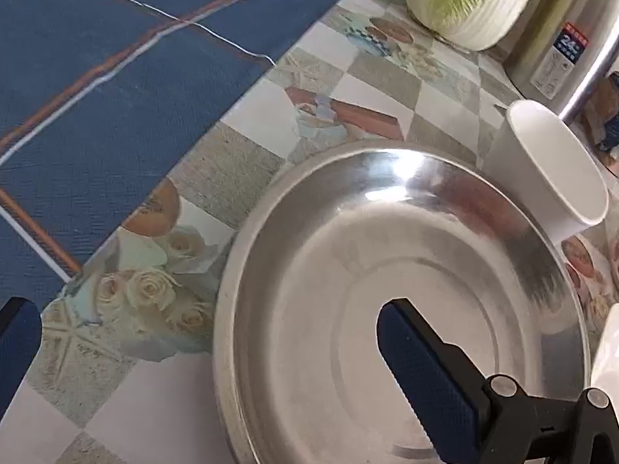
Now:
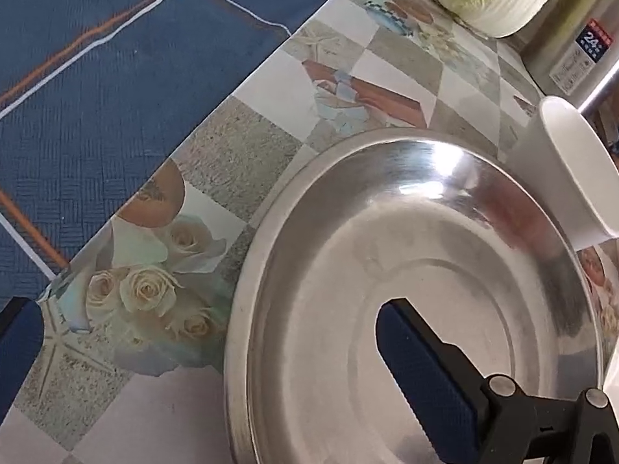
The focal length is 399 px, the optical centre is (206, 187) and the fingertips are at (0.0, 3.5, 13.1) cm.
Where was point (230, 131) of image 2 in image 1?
[220, 153]
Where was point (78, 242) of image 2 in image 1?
[89, 250]
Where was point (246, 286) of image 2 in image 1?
[228, 284]
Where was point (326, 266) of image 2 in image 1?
[306, 265]
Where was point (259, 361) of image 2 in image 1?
[246, 348]
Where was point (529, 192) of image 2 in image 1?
[502, 192]
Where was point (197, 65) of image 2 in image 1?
[190, 96]
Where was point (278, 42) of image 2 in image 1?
[262, 72]
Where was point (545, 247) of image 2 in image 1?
[522, 241]
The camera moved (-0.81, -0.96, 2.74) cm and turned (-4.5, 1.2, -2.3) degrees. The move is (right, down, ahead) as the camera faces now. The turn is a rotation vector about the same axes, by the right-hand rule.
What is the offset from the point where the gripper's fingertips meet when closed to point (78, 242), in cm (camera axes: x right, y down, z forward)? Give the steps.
Match in image 1: (89, 250)
Lens distortion: small
Without the rotation = (89, 250) rotated by (4.5, -1.2, 2.3) degrees = (79, 214)
Shift in y = 214 − 242 = -28 px
Pixels from centre = 214 − 187 = 27 px
Depth = (focal length × move down − pixels from centre × move ahead) ÷ shift = (399 × (-0.96) − 27 × 2.74) ÷ (-28) = (-383.04 − 73.98) ÷ (-28) = -457.02 ÷ (-28) = 16.3 cm
Right of the camera ≈ -5.5 cm
Down from the camera ≈ 2.3 cm
From the fingertips = (right, down, depth) − fingertips = (-5.5, 2.3, 16.3) − (0.0, 3.5, 13.1) = (-5.5, -1.2, 3.2) cm
Between the fingers? no
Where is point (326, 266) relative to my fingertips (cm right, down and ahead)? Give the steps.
Match in image 1: (306, 265)
Lens distortion: small
Without the rotation = (306, 265) rotated by (4.5, -1.2, 2.3) degrees = (293, 236)
Shift in x = 293 − 326 = -33 px
Pixels from centre = 293 − 206 = 87 px
Depth = (focal length × move right − pixels from centre × move ahead) ÷ shift = (399 × (-0.81) − 87 × 2.74) ÷ (-33) = (-323.19 − 238.38) ÷ (-33) = -561.57 ÷ (-33) = 17.0 cm
Right of the camera ≈ 5.3 cm
Down from the camera ≈ 3.6 cm
From the fingertips = (right, down, depth) − fingertips = (5.3, 3.6, 17.0) − (0.0, 3.5, 13.1) = (5.3, 0.1, 3.9) cm
Between the fingers? no
